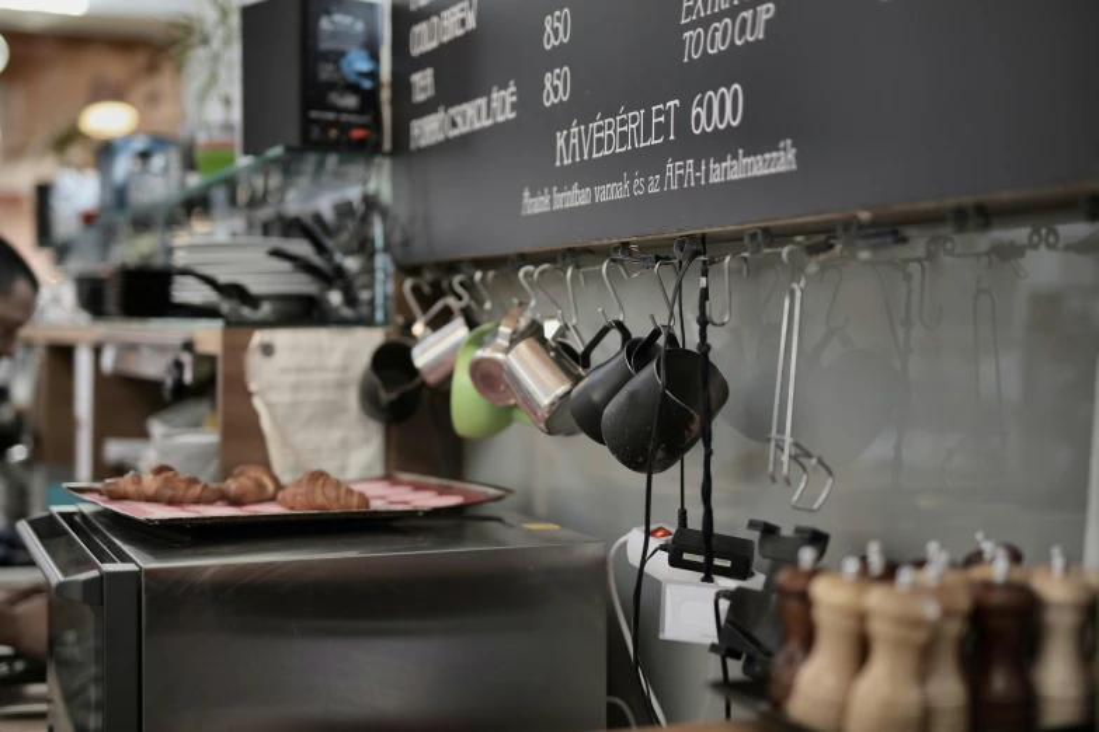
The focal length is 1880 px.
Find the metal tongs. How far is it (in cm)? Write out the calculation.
Location: (790, 393)
Endpoints: (785, 250), (799, 508)
Apparent size = sqrt((799 - 785)^2 + (508 - 250)^2) = 258 px
Physical size: about 22.5 cm
Distance = focal length * physical size / apparent size = 1880 * 22.5 / 258 = 164.0 cm
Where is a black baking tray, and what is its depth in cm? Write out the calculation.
Location: (317, 515)
Endpoints: (73, 494), (507, 494)
Apparent size = 507 - 73 = 434 px
Physical size: about 46.1 cm
Distance = focal length * physical size / apparent size = 1880 * 46.1 / 434 = 199.7 cm
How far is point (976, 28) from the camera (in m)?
1.350
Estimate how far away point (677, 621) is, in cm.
155.2
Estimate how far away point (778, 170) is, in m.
1.522
